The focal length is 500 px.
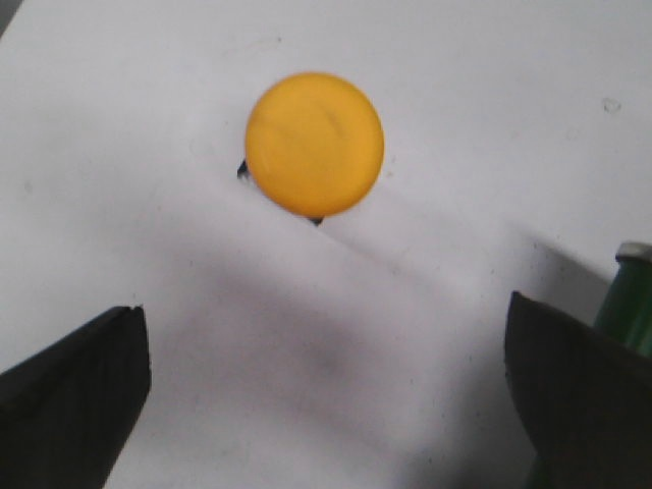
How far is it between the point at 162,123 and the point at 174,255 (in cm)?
5.3

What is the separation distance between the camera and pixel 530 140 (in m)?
0.227

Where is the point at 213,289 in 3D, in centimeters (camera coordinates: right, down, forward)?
(-4.6, 2.8, 20.4)

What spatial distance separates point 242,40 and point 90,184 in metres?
0.085

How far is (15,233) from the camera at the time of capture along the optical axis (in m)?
0.193

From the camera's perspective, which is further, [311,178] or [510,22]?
[510,22]

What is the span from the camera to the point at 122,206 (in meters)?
0.199

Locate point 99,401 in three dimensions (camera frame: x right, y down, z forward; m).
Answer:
(-0.036, 0.028, 0.080)

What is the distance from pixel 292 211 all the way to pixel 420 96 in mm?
109

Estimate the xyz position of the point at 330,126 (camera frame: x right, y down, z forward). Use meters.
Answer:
(0.001, -0.026, 0.137)

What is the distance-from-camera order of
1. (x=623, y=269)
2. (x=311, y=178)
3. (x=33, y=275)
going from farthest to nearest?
(x=33, y=275) → (x=623, y=269) → (x=311, y=178)

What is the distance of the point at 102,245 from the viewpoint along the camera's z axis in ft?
0.648

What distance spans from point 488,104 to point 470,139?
0.018 meters

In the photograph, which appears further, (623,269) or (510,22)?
(510,22)

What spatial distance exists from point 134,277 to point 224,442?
0.075m

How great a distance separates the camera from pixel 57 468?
69 millimetres

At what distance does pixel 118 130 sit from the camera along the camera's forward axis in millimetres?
200

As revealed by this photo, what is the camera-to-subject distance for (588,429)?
76mm

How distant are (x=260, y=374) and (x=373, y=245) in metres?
0.071

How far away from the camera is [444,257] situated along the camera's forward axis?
0.219 metres

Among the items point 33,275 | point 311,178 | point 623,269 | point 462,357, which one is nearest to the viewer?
point 311,178

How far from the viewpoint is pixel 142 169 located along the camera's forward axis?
201 mm
